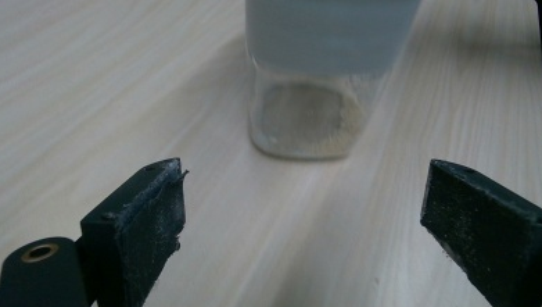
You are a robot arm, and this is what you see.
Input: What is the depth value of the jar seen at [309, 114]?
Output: 15.8 cm.
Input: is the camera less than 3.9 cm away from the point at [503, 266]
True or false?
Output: False.
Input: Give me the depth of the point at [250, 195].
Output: 17.1 cm.
